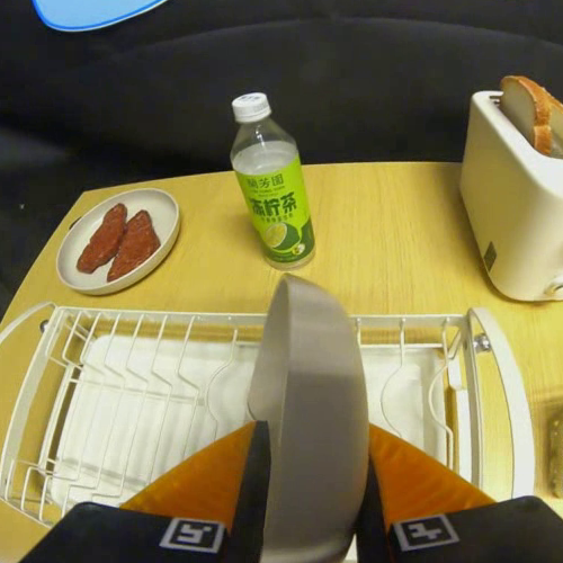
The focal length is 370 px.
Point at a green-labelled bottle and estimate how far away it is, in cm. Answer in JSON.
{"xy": [271, 188], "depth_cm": 31.3}
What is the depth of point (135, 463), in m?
0.275
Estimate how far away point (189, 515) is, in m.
0.073
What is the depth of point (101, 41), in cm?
36.8
